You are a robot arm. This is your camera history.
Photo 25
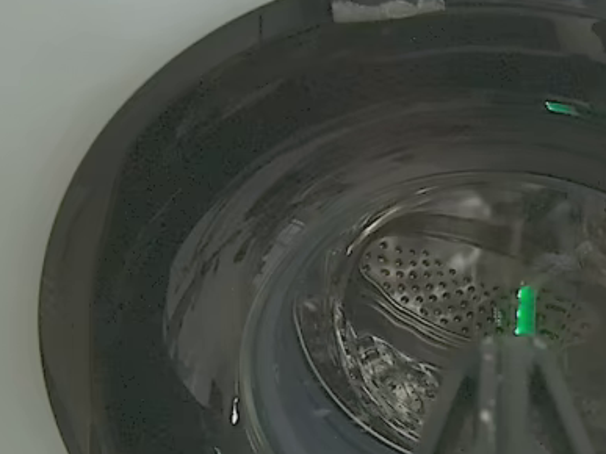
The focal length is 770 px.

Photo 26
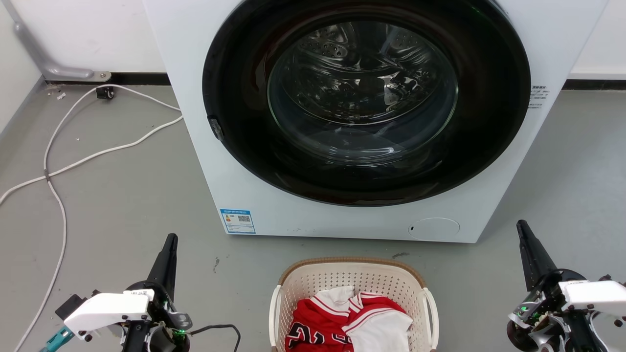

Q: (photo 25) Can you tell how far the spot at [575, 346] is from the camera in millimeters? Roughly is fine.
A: approx. 445 millimetres
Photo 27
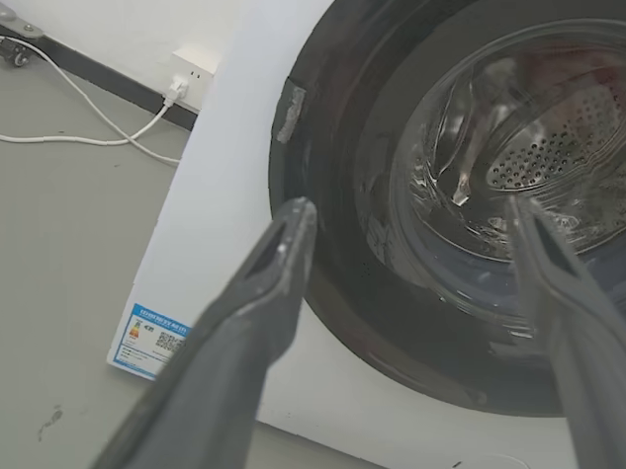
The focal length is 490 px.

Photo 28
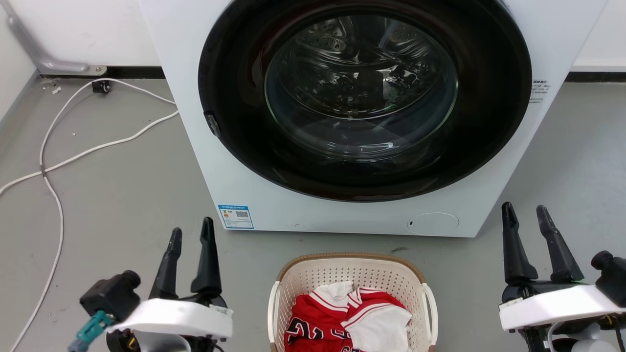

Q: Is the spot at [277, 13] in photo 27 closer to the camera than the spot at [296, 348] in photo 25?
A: yes
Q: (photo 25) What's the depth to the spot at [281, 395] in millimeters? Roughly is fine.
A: approx. 502 millimetres
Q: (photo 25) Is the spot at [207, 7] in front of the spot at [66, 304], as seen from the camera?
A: yes
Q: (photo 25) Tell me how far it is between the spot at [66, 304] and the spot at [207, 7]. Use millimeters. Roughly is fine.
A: approx. 185 millimetres
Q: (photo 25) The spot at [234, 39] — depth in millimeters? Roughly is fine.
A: approx. 387 millimetres
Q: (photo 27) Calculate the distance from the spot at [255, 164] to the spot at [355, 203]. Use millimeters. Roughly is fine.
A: approx. 93 millimetres
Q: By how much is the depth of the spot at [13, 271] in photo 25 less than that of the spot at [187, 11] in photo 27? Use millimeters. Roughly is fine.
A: 489 millimetres
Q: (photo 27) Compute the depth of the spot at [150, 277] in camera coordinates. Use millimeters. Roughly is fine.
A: approx. 547 millimetres
